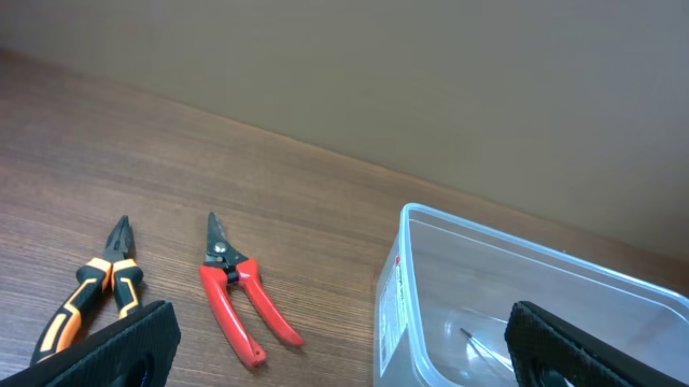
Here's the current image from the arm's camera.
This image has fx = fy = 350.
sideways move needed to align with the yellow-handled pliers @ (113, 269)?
Roughly 7in to the left for the yellow-handled pliers @ (113, 269).
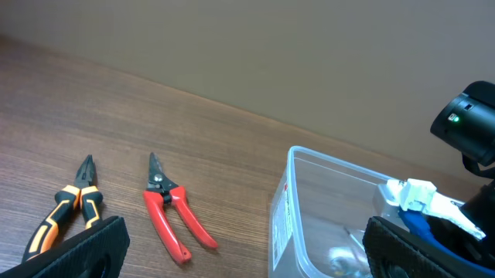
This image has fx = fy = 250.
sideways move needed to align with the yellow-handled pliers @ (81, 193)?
Roughly 7in to the left for the yellow-handled pliers @ (81, 193).
